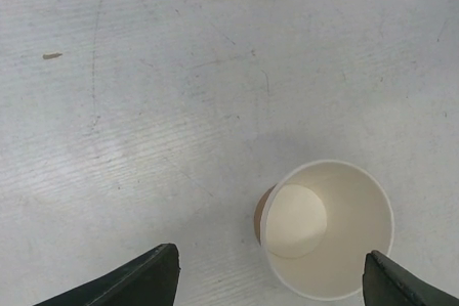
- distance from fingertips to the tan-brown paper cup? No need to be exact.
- Something like 0.20 metres.
